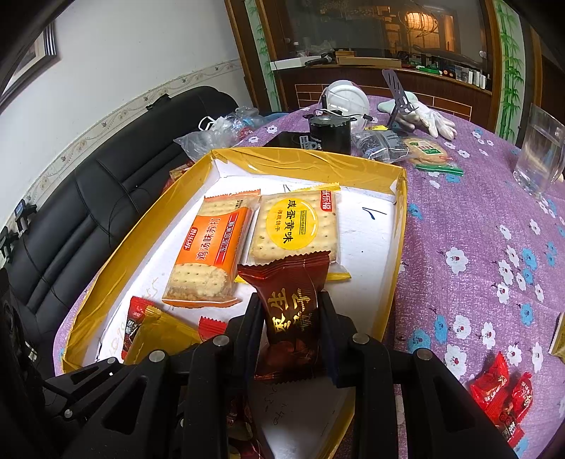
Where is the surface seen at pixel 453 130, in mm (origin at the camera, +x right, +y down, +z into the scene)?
(304, -206, 273)

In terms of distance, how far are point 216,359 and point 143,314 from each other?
130 mm

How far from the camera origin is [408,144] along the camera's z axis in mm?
259

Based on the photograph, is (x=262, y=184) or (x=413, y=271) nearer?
(x=413, y=271)

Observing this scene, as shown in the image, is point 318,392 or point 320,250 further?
point 320,250

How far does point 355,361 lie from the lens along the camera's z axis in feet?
0.227

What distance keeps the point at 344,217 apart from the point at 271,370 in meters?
0.143

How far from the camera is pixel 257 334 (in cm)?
9.1

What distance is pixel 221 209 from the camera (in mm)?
204

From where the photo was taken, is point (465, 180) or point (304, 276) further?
point (465, 180)

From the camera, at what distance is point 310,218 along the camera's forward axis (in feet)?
0.568

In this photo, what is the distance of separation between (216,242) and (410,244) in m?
0.163

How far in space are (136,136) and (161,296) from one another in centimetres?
105.3

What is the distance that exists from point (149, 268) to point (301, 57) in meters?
1.230

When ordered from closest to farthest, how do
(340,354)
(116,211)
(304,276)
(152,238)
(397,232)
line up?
(340,354)
(304,276)
(397,232)
(152,238)
(116,211)

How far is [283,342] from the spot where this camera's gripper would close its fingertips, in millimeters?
33

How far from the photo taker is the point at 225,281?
15.3 centimetres

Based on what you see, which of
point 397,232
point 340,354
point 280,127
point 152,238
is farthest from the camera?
point 280,127

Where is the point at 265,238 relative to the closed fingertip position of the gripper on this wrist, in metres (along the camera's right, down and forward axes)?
(-0.020, -0.040, 0.042)

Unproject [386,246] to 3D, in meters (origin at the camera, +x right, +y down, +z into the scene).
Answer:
(0.081, 0.003, 0.166)

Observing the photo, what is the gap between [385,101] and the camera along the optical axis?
0.423m

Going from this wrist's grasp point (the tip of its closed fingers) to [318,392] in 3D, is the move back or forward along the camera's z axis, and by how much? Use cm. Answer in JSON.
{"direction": "back", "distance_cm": 1.9}

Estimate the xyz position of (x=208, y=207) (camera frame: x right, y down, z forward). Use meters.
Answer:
(-0.082, -0.037, 0.211)

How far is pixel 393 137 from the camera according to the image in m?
0.228

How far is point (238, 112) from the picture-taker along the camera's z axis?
0.960 meters

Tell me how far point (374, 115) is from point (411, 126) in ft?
0.322

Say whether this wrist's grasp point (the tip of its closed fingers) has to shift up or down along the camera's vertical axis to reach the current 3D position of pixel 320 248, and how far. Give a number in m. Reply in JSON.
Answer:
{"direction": "up", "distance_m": 0.032}
